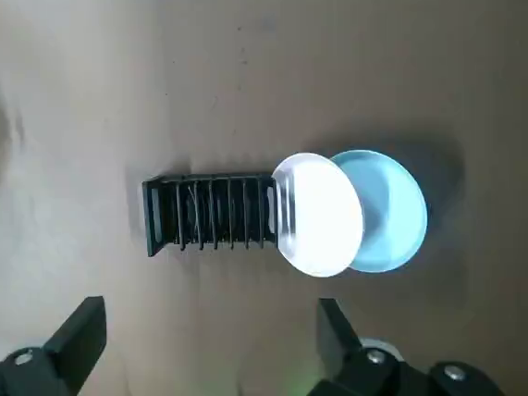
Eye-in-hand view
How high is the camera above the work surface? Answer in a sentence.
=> It's 61.5 cm up.
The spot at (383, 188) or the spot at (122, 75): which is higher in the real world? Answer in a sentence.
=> It's the spot at (383, 188).
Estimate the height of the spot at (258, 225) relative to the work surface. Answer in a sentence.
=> It's 3.8 cm up.
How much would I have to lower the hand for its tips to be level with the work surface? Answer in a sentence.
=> I'd estimate 46.7 cm.
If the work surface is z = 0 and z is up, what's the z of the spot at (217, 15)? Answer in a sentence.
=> Its height is 0.0 cm.
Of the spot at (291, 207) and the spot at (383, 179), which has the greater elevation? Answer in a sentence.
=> The spot at (383, 179) is higher.
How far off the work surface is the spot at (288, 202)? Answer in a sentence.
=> Its height is 3.7 cm.
